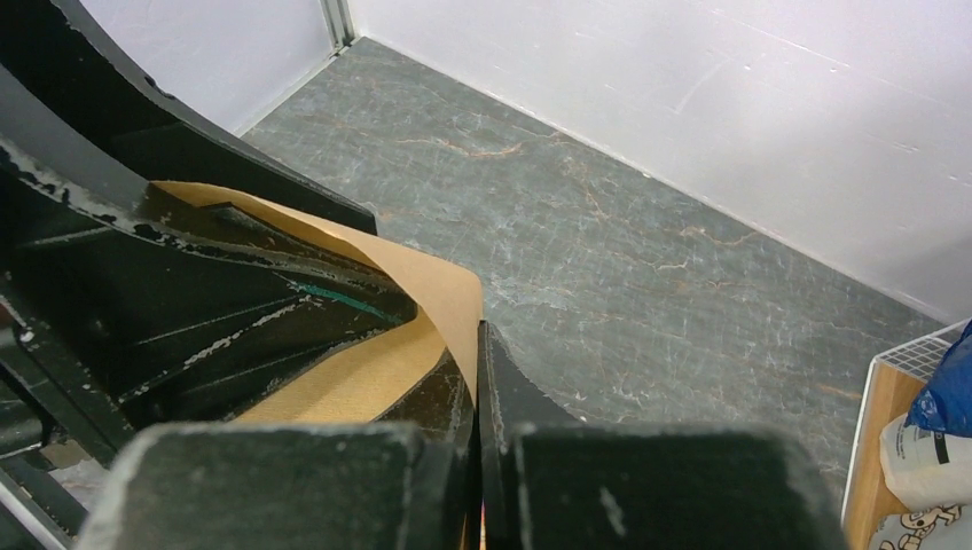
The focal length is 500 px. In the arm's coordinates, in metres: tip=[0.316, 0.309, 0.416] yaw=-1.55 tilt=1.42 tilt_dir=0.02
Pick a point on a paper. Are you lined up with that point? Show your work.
Paper: at (359, 380)
Going straight down, the gripper lands at: (477, 334)
Offset right in the picture ≈ -0.035 m
Offset up in the picture ≈ -0.013 m
Picture right, in the arm's axes = (cos(yaw), sin(yaw)) = (cos(-1.55), sin(-1.55)) = (0.021, -1.000)
Picture up, in the arm's axes = (-sin(yaw), cos(yaw)) = (1.000, 0.021)
Move = offset right · picture right + offset up · picture up = -0.035 · (0.021, -1.000) + (-0.013) · (1.000, 0.021) = (-0.014, 0.035) m
Target = tip + move = (0.316, 0.309) + (-0.014, 0.035) = (0.302, 0.344) m
Distance to move = √((-0.014)² + 0.035²) = 0.038 m
Lined up (within 0.02 m)? 0.038 ≥ 0.02, so no
